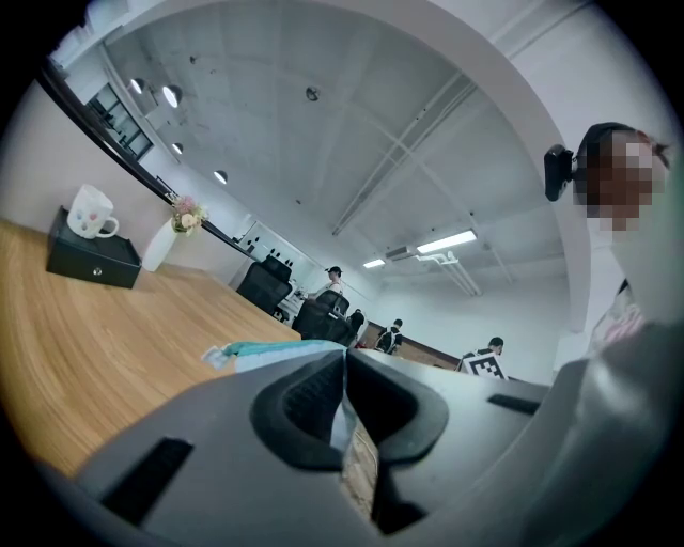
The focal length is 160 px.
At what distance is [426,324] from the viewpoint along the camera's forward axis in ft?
11.476

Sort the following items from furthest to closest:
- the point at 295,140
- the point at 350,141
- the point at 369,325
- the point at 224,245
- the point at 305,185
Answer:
1. the point at 369,325
2. the point at 305,185
3. the point at 295,140
4. the point at 350,141
5. the point at 224,245

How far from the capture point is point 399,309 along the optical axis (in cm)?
467.8

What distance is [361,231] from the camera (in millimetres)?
4856

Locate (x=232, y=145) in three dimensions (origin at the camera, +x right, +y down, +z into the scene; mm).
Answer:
(-3627, -4115, 3868)

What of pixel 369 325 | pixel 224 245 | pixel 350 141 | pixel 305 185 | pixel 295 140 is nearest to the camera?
pixel 224 245

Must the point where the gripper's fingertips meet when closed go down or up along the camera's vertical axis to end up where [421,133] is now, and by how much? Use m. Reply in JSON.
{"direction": "up", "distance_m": 1.980}

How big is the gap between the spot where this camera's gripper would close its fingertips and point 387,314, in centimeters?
530.0

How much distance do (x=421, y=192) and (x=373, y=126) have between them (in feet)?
4.558

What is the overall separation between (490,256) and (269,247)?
618.8cm

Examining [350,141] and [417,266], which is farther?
[417,266]

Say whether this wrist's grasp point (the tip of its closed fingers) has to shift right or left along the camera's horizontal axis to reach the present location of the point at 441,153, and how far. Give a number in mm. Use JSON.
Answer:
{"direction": "right", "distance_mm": 1389}

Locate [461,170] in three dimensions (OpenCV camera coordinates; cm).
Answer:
(168.1, -142.9, 176.2)

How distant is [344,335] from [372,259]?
4.396 m

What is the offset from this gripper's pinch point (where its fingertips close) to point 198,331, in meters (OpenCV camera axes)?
(-0.434, 0.127, 0.253)

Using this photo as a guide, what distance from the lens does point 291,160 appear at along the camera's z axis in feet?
12.288

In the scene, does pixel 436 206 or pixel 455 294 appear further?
pixel 455 294

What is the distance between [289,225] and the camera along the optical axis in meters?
5.432

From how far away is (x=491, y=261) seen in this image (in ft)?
7.832

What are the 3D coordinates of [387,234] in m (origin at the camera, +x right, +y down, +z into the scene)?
(1.200, -0.977, 4.189)

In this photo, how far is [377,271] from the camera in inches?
237.95

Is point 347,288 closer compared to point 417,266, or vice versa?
point 417,266

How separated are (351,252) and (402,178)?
3.720 m

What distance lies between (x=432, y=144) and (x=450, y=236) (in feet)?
4.481

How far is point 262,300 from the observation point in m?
1.540

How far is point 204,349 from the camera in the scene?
32.1 centimetres

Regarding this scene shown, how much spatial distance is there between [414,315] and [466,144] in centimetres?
384.9
